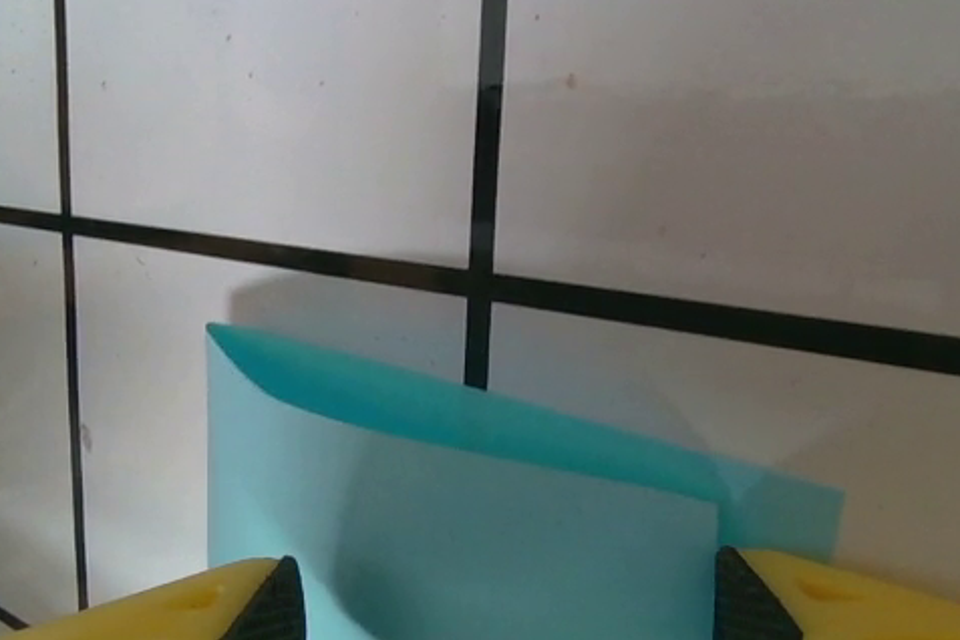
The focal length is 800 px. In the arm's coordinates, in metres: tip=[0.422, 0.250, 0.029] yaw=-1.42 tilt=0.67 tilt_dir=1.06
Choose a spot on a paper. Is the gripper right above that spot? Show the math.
Paper: pixel (504, 556)
Where the gripper would land: (554, 560)
Offset right in the picture ~ -0.007 m
Offset up in the picture ~ -0.001 m
Picture right, in the arm's axes = (cos(yaw), sin(yaw)) = (cos(-1.42), sin(-1.42)) = (0.150, -0.989)
Picture up, in the arm's axes = (-sin(yaw), cos(yaw)) = (0.989, 0.150)
Move = offset right * picture right + offset up * picture up = -0.007 * (0.150, -0.989) + (-0.001) * (0.989, 0.150) = (-0.002, 0.007) m
Goal = tip + move = (0.422, 0.250) + (-0.002, 0.007) = (0.420, 0.257) m
Length of the move = sqrt((-0.002)**2 + 0.007**2) = 0.007 m
Lined up (within 0.02 m)? 0.007 < 0.02, so yes
